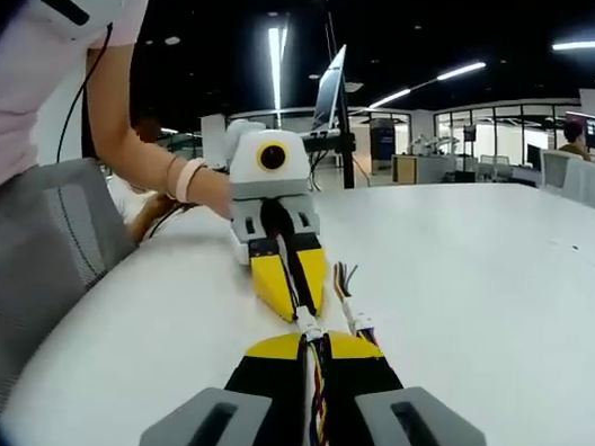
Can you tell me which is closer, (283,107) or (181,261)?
(181,261)

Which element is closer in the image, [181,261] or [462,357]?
[462,357]

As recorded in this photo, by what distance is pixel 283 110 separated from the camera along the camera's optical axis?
528.2 cm

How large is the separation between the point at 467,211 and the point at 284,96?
552.1cm

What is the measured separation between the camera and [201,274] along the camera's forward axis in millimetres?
217

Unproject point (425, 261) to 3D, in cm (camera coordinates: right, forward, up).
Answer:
(12.0, 20.0, -3.6)

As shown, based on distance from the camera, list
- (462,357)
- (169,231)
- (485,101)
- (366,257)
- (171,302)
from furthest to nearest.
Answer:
(485,101) → (169,231) → (366,257) → (171,302) → (462,357)

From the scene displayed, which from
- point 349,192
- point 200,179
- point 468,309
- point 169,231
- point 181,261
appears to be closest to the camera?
point 468,309

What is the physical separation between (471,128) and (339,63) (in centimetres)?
476.9

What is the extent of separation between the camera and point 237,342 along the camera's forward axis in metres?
0.13

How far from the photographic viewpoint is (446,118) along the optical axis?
15.945 feet

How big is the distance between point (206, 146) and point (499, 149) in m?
6.86

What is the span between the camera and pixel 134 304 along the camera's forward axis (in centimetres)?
16.4

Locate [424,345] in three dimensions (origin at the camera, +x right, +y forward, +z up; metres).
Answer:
(0.070, 0.107, -0.068)

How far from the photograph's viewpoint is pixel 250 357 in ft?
0.27

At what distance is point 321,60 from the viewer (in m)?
3.58

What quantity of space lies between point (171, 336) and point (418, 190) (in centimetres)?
60.0

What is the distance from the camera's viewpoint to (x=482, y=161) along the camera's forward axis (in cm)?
405.1

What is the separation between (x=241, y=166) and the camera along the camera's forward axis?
202mm

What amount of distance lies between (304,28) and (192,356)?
12.103ft

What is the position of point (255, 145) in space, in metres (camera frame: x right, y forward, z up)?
(-0.037, 0.196, 0.067)

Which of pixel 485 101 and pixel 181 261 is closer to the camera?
pixel 181 261

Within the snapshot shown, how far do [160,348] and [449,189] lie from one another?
0.69 metres
